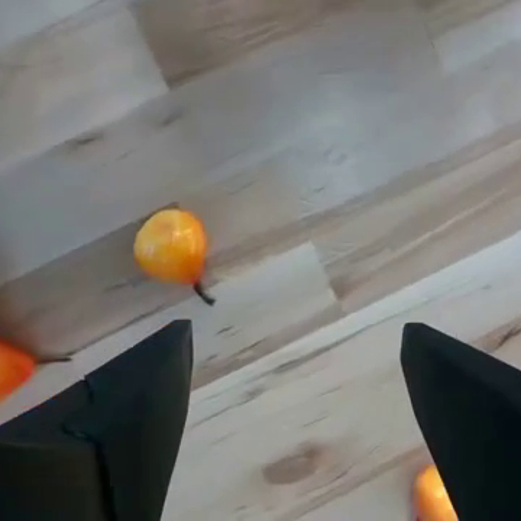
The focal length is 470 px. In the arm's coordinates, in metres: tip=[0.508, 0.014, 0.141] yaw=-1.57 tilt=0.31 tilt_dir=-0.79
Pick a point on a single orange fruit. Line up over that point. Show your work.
Single orange fruit: at (171, 248)
Going straight down, the gripper lands at: (218, 273)
Gap right in the image ≈ -0.023 m
Gap up in the image ≈ 0.015 m
Image right, in the arm's axes = (cos(yaw), sin(yaw)) = (cos(-1.57), sin(-1.57)) = (0.001, -1.000)
Image up, in the arm's axes = (-sin(yaw), cos(yaw)) = (1.000, 0.001)
Move = gap right · image right + gap up · image up = -0.023 · (0.001, -1.000) + 0.015 · (1.000, 0.001) = (0.015, 0.023) m
Target = tip + move = (0.508, 0.014) + (0.015, 0.023) = (0.523, 0.037) m
Length of the move = √(0.015² + 0.023²) = 0.027 m
Already lined up (within 0.02 m)? 0.027 ≥ 0.02, so no
